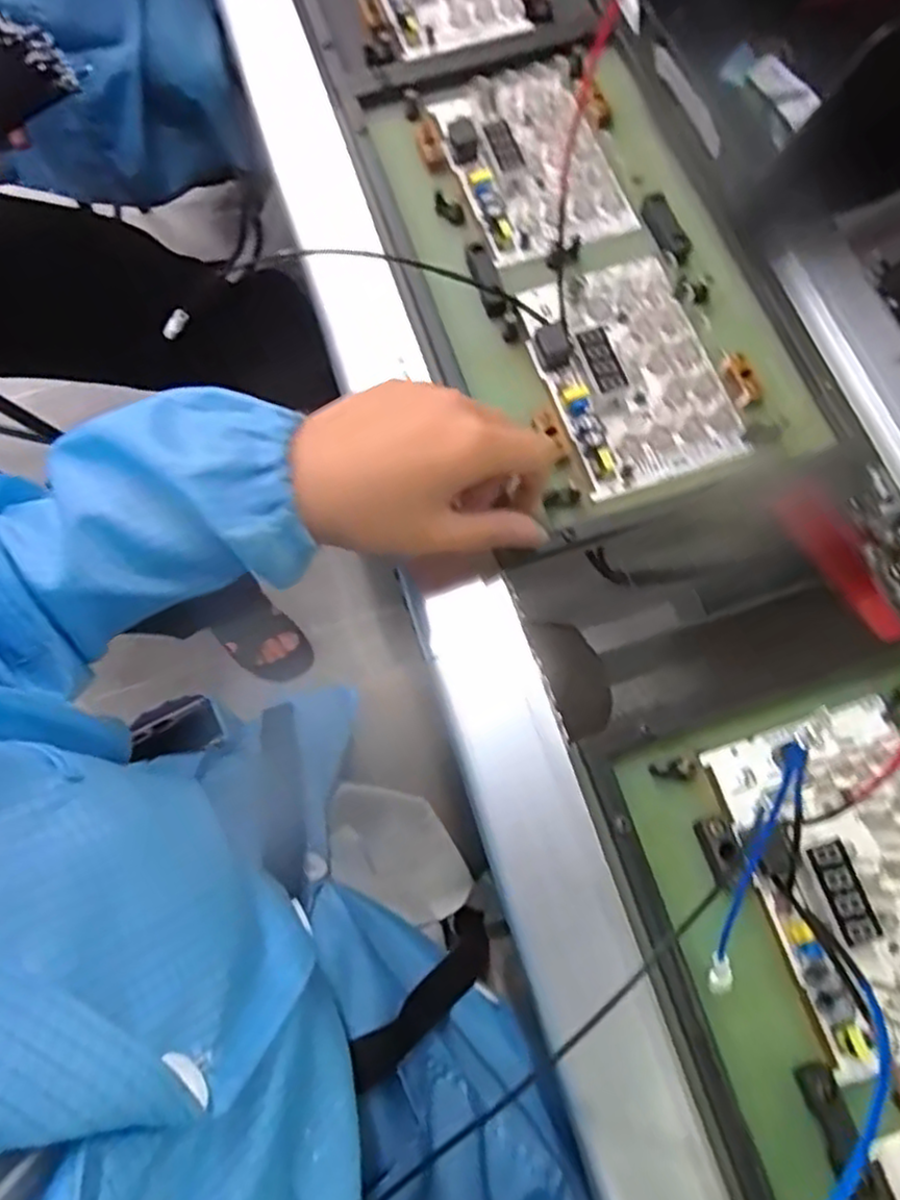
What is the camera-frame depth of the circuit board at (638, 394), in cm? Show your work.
Opposite edges: (589, 272), (675, 477)
Physical span across the view ≈ 12.1 cm
Span in the image = √((675 − 589)² + (477 − 272)²) = 222 px
Focal length ≈ 720 px
Distance = focal length × physical span ÷ span in the image = 720 × 12.1 ÷ 222 = 39.2 cm
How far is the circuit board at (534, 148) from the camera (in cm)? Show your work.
Opposite edges: (507, 71), (585, 243)
Physical span across the view ≈ 11.4 cm
Span in the image = √((585 − 507)² + (243 − 71)²) = 189 px
Distance = focal length × physical span ÷ span in the image = 720 × 11.4 ÷ 189 = 43.4 cm
